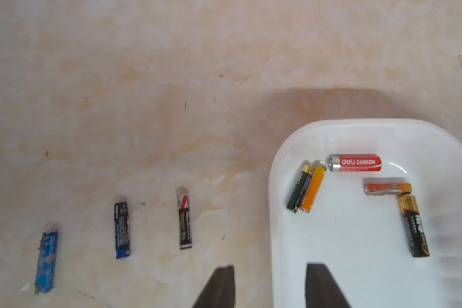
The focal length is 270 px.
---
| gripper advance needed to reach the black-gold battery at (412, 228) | 4.6 in. |
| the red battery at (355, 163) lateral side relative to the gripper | Right. |
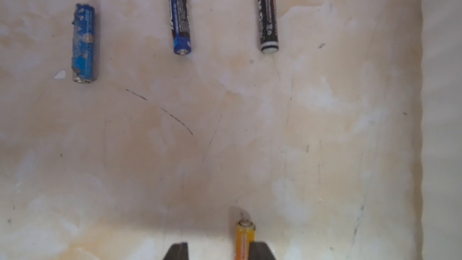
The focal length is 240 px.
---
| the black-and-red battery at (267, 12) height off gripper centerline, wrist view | Up by 3.0 in. |
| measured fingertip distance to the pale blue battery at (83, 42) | 5.0 in. |
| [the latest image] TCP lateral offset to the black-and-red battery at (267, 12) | Right by 1.1 in. |
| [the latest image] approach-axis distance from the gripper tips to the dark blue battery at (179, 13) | 3.4 in. |
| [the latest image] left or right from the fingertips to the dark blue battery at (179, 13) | Left. |
